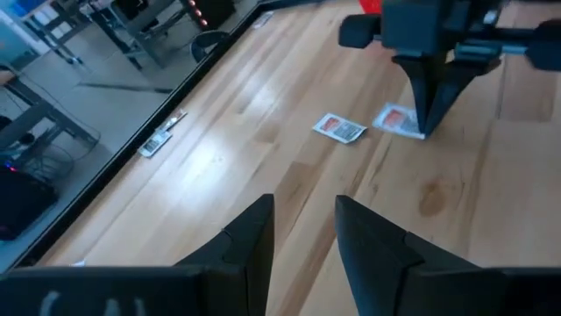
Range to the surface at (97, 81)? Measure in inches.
147.4 in.
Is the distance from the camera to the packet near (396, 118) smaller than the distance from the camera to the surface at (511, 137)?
No.
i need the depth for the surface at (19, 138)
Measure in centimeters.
257.9 cm.
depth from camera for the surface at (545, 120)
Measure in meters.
0.250 m.
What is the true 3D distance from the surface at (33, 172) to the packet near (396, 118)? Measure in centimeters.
351.5 cm.
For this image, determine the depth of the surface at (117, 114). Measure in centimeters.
307.1 cm.
